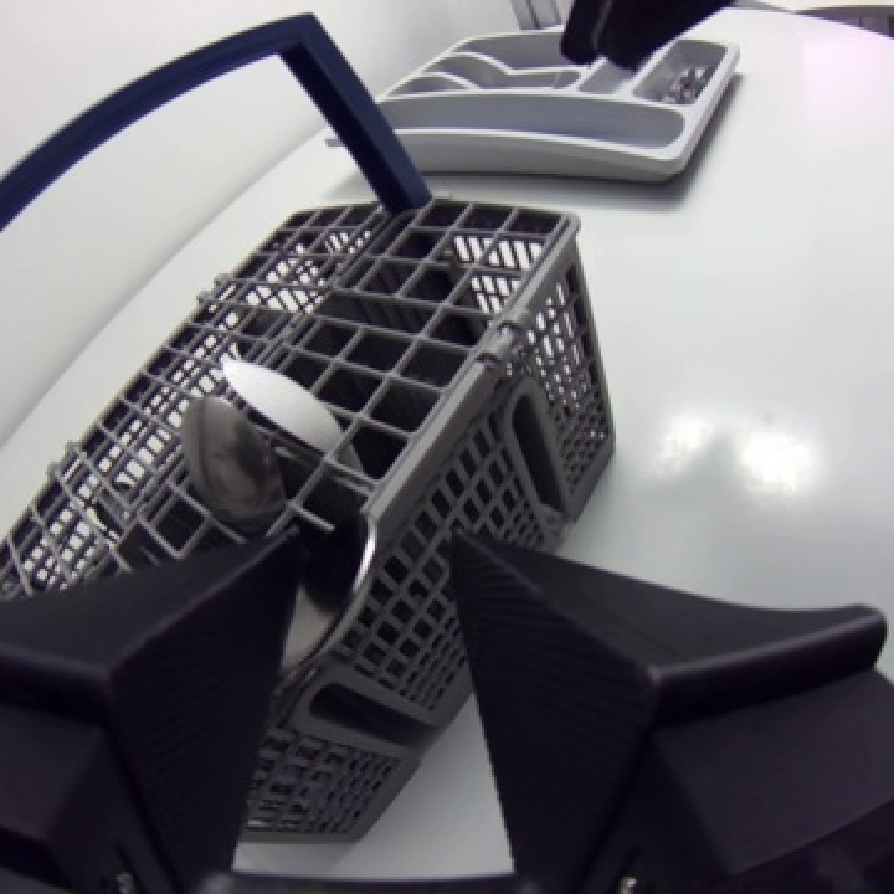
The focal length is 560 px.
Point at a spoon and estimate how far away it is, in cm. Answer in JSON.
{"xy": [237, 480], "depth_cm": 12.9}
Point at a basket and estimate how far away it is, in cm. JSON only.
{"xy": [413, 309], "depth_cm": 16.9}
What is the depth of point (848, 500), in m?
0.169
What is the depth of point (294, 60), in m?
0.157
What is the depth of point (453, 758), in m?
0.182
